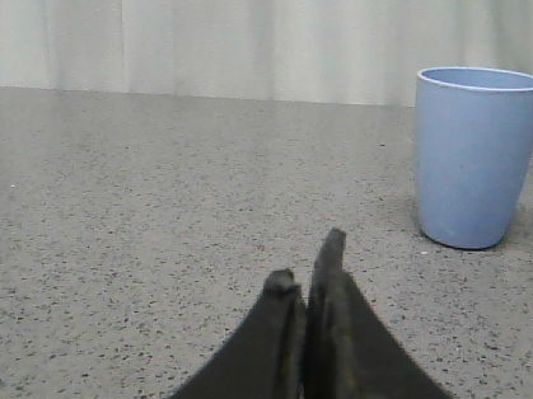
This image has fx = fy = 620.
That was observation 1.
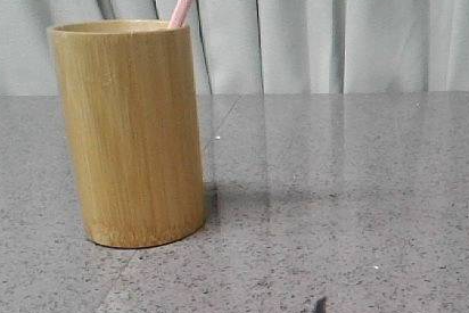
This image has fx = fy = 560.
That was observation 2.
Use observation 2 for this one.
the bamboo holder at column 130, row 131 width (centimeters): 7.7
